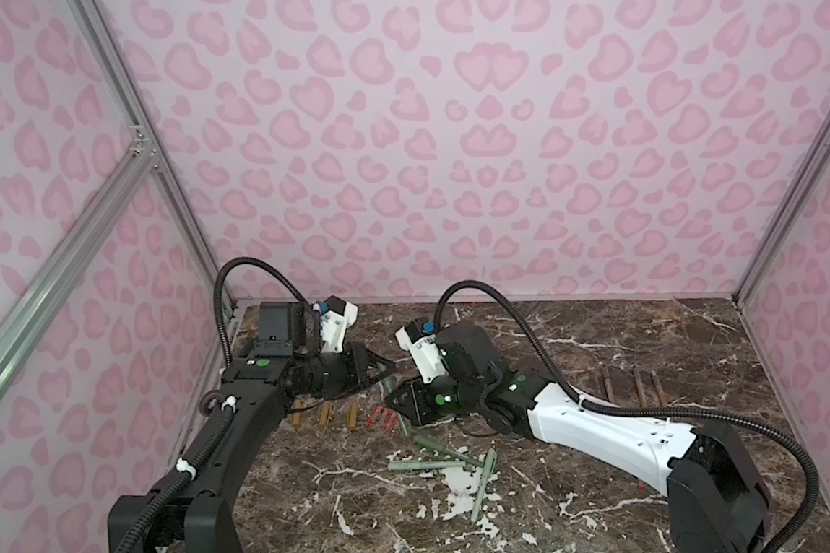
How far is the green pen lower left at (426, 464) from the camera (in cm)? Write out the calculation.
Actual span ≈ 13.7 cm
Edge pixels: (388, 464), (464, 464)
Span in pixels = 464 − 388 = 76 px
Focal length ≈ 540 px
Depth = focal length × actual span / span in pixels = 540 × 13.7 / 76 = 97.3 cm
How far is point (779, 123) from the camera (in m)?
0.95
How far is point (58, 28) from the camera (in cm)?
76.5
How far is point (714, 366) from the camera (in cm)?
111.0
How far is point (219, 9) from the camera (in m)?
0.82
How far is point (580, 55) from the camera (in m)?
0.88
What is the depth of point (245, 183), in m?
1.04
